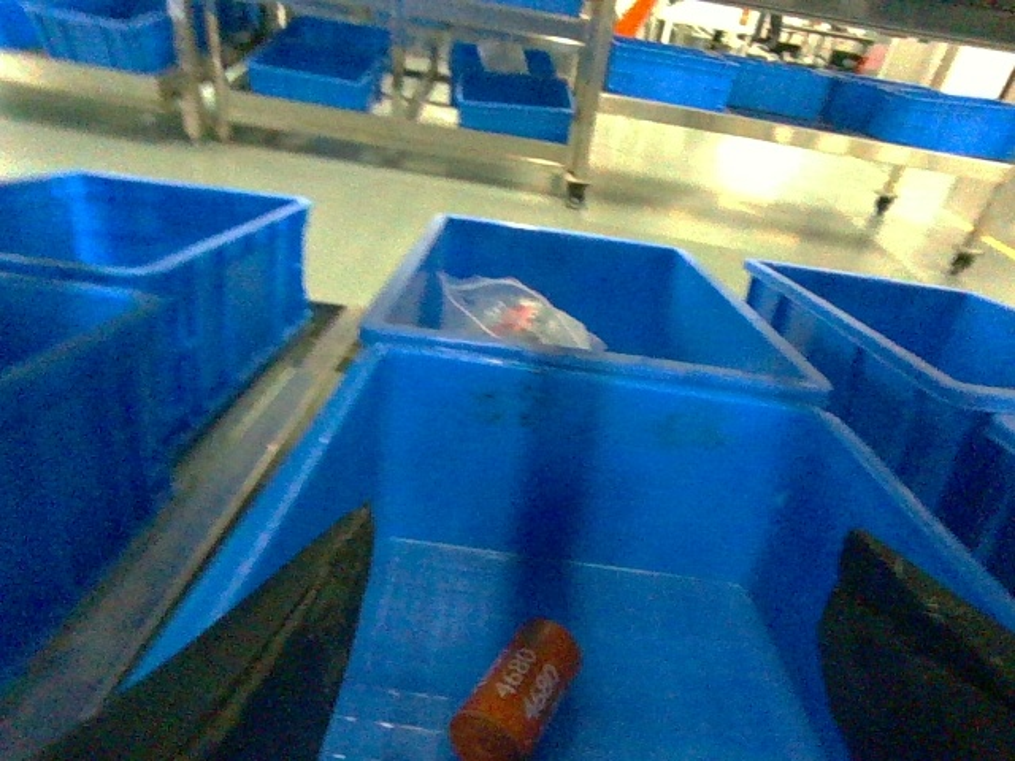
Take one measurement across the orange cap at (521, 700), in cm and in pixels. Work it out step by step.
Real size: about 3.9 cm
Endpoints: (488, 675), (547, 720)
Size in pixels = sqrt((547 - 488)^2 + (720 - 675)^2) = 74 px
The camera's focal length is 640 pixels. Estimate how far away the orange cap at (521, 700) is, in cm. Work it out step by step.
Depth = focal length * real size / size in pixels = 640 * 3.9 / 74 = 33.7 cm
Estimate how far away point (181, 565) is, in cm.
41.8
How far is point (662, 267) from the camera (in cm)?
88.1
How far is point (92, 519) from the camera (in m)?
0.403
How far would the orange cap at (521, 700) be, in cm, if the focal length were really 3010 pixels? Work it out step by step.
Depth = focal length * real size / size in pixels = 3010 * 3.9 / 74 = 158.6 cm
